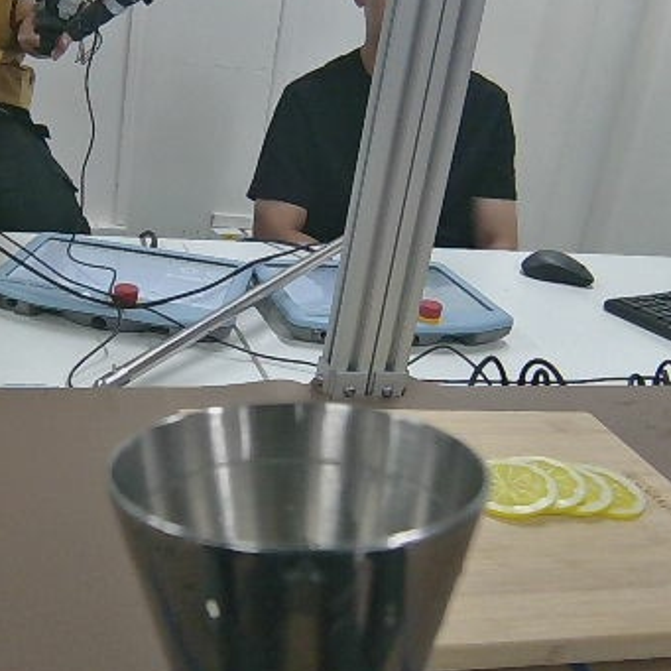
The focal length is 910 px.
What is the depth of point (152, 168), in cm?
261.5
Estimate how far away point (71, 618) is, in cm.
45.7
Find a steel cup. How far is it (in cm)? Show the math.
Location: (296, 587)
Edges: (140, 580), (457, 580)
Apparent span = 457 - 140 = 317 px
Real span ≈ 6.7 cm
Depth = focal length · real span / apparent span = 910 · 6.7 / 317 = 19.2 cm
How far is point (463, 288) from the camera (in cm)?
123.3
